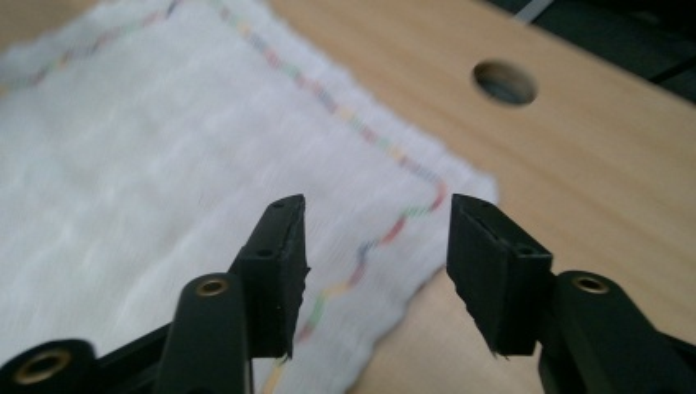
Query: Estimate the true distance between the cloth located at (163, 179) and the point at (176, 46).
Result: About 0.109 m apart.
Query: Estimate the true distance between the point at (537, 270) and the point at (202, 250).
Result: About 0.150 m apart.
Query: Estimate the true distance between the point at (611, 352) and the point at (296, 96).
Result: About 0.213 m apart.
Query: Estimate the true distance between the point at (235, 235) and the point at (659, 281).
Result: About 0.228 m apart.
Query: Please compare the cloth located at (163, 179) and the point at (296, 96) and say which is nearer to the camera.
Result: The cloth located at (163, 179).
